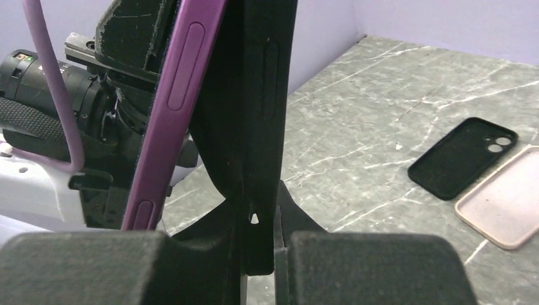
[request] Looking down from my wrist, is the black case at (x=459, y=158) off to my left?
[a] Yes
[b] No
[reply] [b]
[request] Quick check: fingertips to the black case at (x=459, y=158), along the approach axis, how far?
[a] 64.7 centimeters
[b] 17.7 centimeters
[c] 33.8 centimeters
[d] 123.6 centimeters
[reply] [b]
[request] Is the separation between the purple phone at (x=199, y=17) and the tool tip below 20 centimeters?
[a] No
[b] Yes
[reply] [b]
